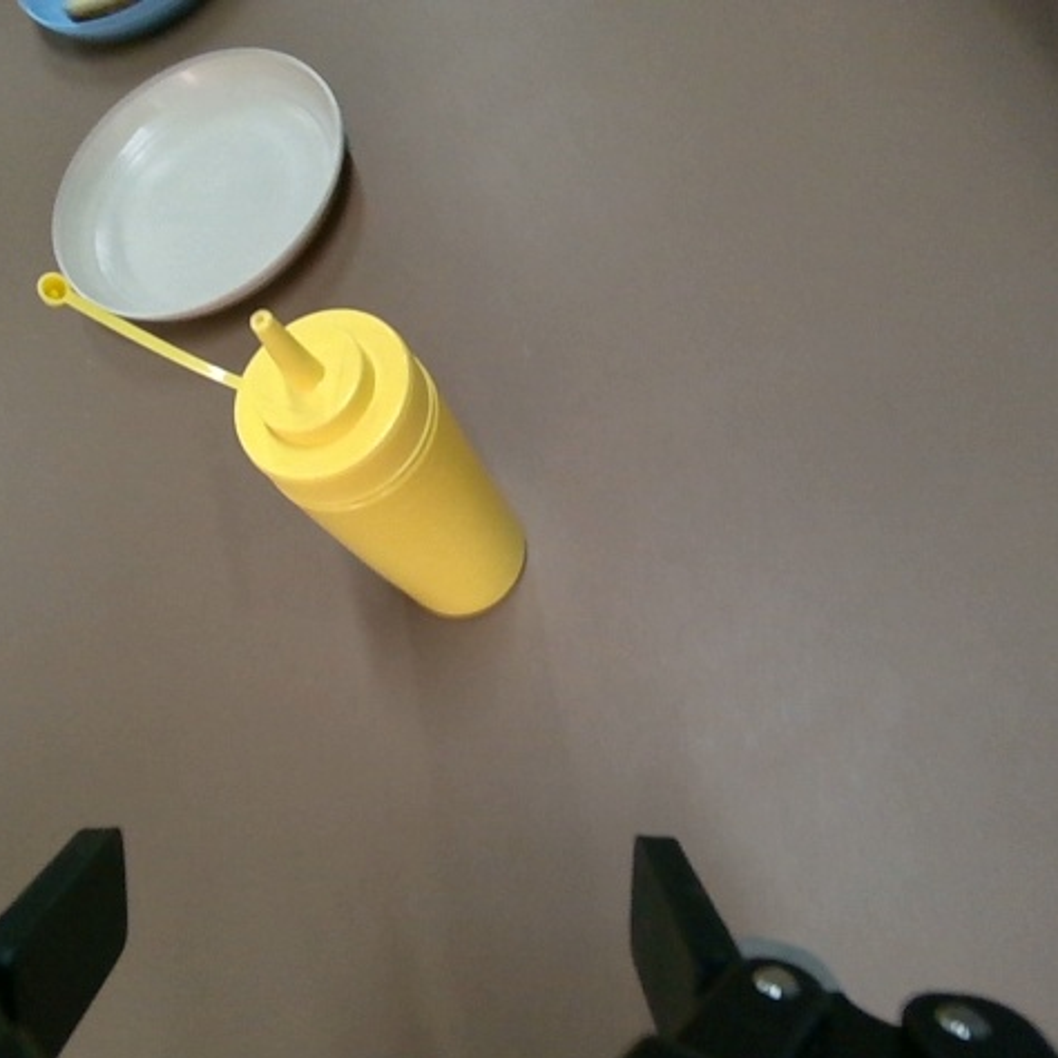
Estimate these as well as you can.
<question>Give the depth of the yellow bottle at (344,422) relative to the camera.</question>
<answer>approximately 259 millimeters</answer>
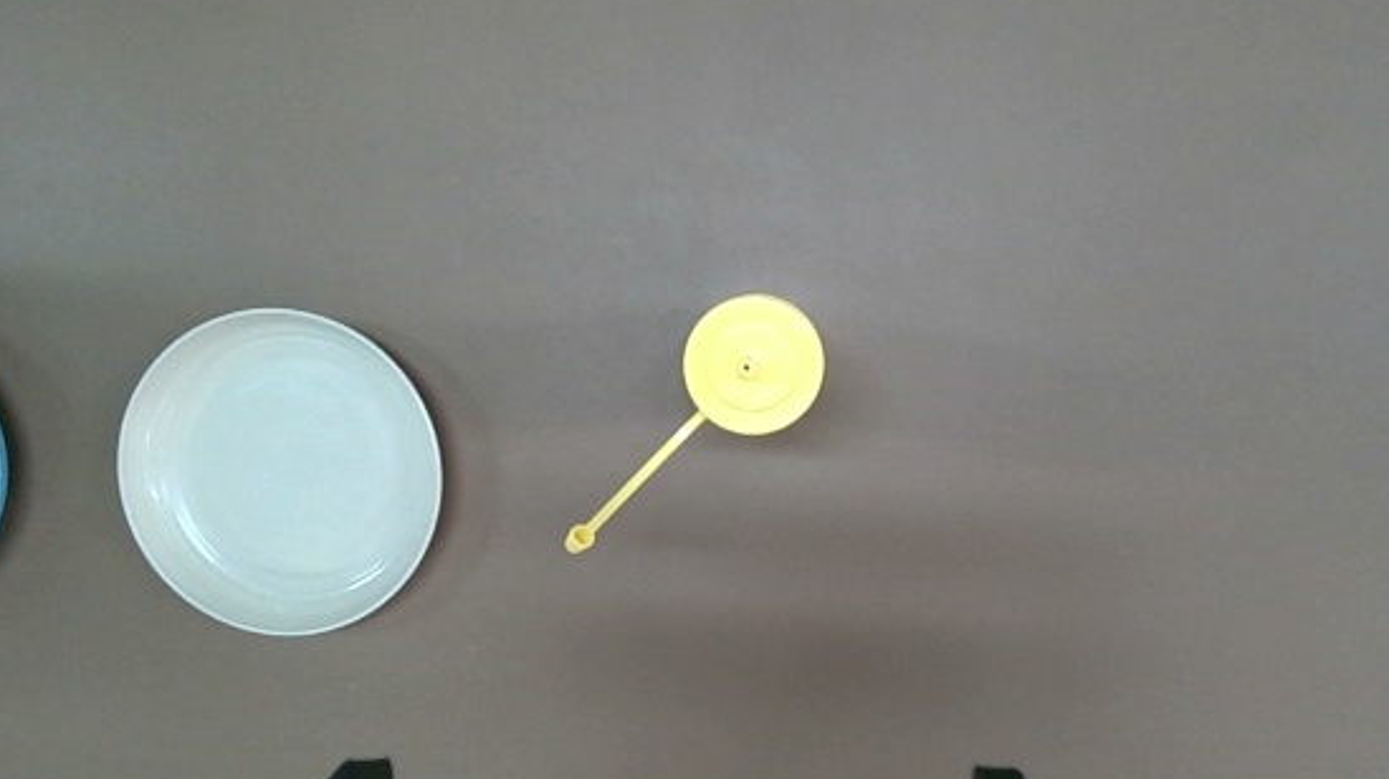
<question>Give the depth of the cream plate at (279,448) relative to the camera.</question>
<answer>approximately 602 millimeters</answer>
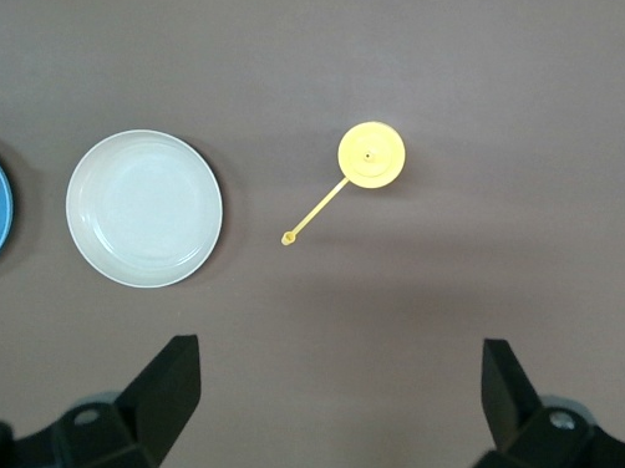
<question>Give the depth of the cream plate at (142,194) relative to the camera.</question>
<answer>approximately 615 millimeters</answer>
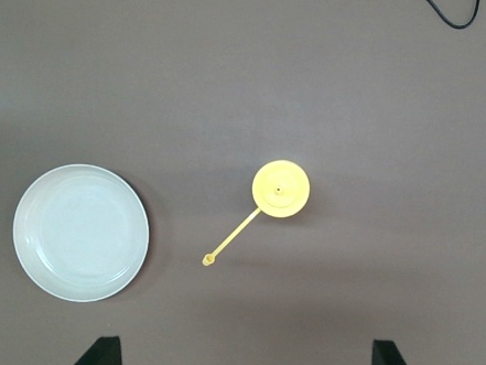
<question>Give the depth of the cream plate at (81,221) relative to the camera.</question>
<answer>approximately 626 millimeters</answer>
